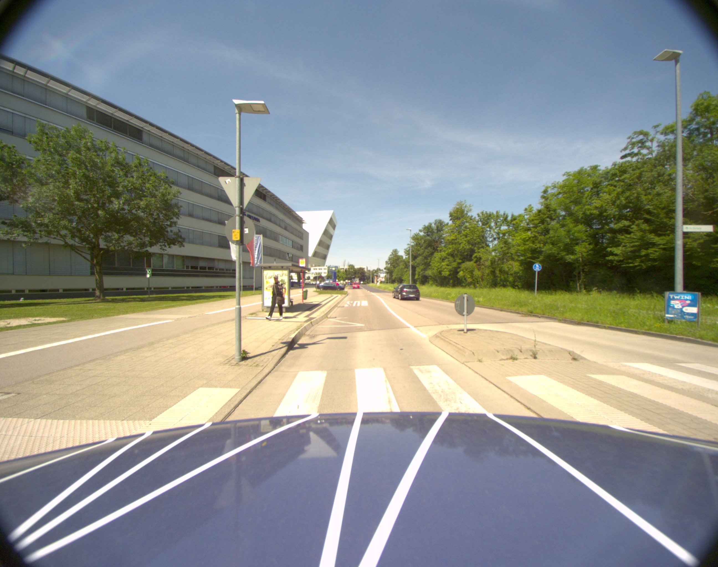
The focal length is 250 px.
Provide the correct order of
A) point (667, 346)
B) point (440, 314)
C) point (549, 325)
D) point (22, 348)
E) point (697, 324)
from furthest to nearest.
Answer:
1. point (440, 314)
2. point (549, 325)
3. point (697, 324)
4. point (667, 346)
5. point (22, 348)

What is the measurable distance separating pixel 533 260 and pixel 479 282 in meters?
20.2

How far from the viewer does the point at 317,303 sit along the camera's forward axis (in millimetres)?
18740

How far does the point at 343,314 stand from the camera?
14078 mm

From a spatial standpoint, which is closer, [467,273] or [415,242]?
[467,273]

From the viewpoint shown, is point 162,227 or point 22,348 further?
point 162,227

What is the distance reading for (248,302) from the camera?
18.6m

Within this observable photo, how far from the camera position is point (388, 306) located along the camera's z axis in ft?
55.9

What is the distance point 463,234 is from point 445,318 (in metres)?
37.0

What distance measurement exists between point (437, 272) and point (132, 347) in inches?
2154

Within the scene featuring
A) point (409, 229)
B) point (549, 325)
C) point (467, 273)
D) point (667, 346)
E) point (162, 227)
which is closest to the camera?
point (667, 346)

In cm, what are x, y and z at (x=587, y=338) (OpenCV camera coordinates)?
(702, 160, 778)

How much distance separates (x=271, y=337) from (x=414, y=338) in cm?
425

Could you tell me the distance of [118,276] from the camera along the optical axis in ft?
83.1

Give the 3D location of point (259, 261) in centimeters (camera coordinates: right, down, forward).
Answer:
(-1246, -303, 3113)

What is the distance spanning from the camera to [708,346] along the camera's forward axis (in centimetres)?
644

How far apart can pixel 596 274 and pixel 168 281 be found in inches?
1669

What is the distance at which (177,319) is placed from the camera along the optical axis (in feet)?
34.0

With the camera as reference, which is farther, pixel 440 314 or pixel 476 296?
pixel 476 296

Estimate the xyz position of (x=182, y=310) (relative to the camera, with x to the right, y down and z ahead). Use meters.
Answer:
(-9.46, 1.29, 13.38)

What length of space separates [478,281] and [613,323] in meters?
32.7

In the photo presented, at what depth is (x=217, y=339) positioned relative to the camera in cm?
698

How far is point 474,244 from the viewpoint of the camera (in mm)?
48695
